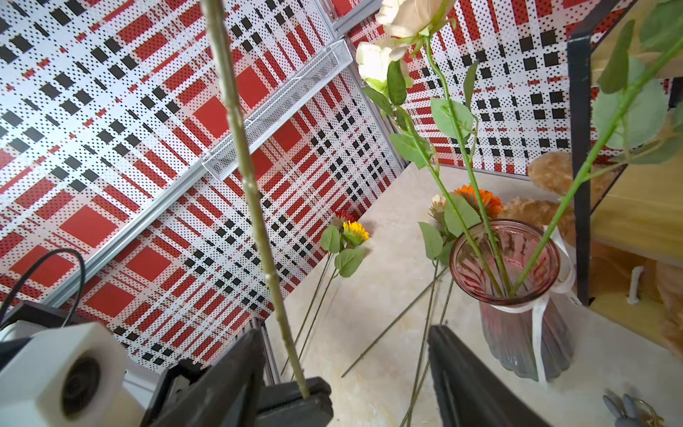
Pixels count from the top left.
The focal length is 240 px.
gripper approach distance the stem at 428,39 - 24.2 cm
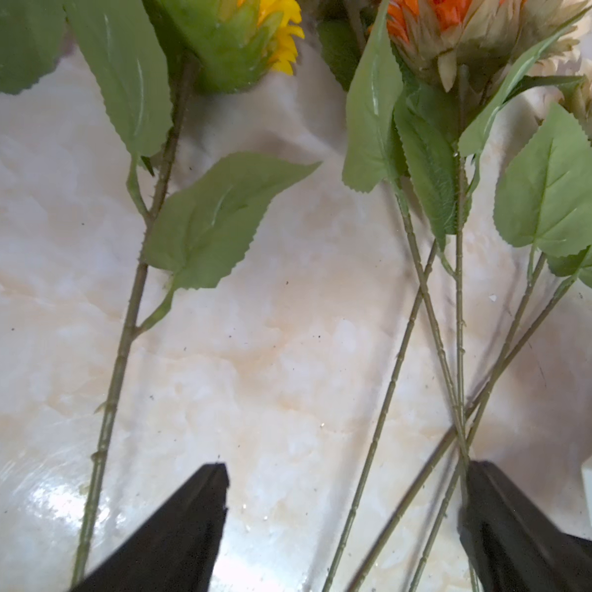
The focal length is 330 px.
gripper approach distance the thin leafy green stem at 417,301 - 13.9 cm
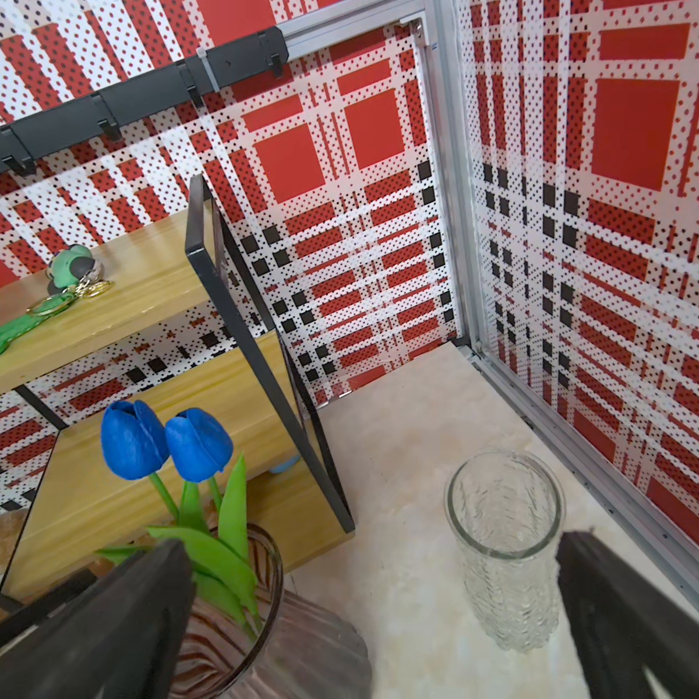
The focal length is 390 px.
gripper approach distance the green keychain at 74,272 - 23.9 cm
